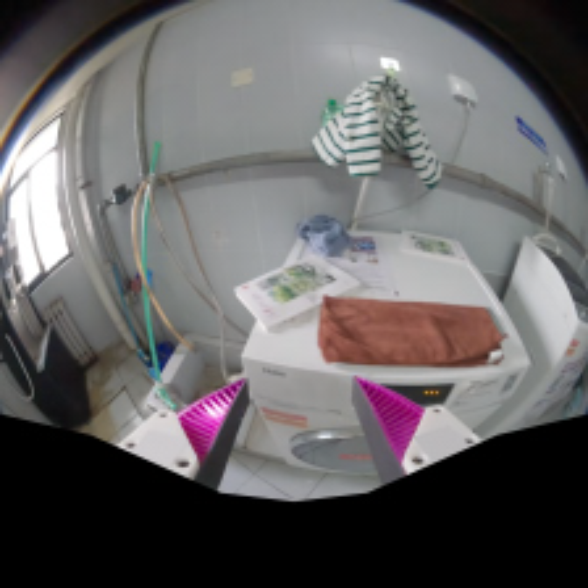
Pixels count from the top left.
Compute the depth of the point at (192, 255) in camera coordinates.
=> 1.048 m
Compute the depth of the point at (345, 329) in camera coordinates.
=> 0.375 m
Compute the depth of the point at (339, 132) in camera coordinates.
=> 0.525 m
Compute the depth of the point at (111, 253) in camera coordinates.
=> 1.167 m
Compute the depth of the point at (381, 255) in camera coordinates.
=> 0.618 m
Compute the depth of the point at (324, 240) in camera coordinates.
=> 0.632 m
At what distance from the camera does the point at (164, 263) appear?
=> 1.125 m
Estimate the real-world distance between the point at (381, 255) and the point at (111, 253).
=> 1.601 m
